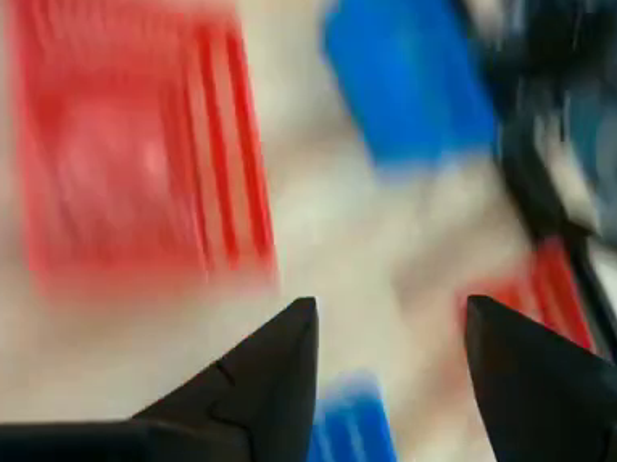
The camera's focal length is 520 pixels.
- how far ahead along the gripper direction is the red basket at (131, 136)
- Approximately 202 mm.
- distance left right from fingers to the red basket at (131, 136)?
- Approximately 132 mm left.
